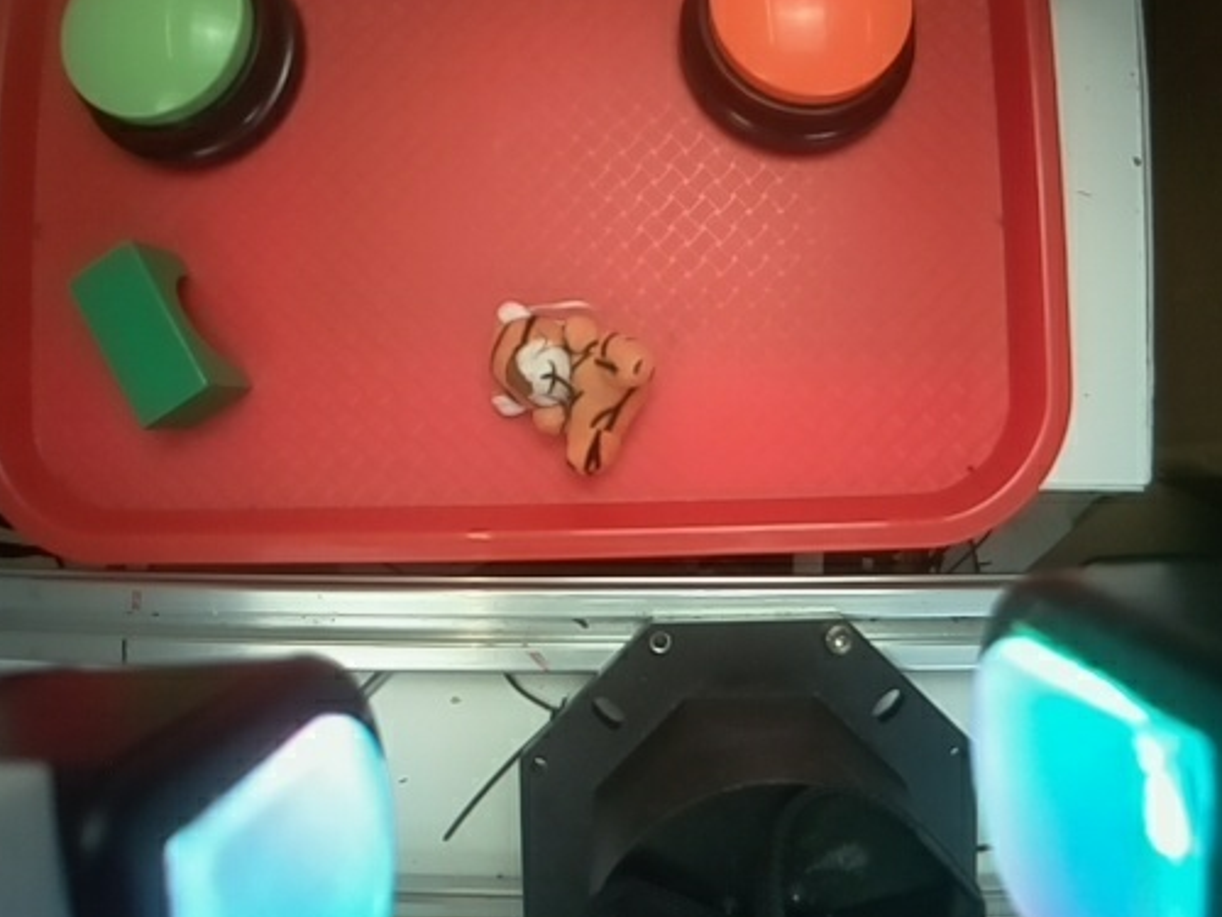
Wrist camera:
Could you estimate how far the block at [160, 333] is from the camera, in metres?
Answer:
0.264 metres
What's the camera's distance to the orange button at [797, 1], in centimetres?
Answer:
26.4 centimetres
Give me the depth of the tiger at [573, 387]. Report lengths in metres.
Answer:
0.267 metres
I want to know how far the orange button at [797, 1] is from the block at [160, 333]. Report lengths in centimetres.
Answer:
24.2 centimetres
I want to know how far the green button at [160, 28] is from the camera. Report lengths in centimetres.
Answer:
26.1 centimetres
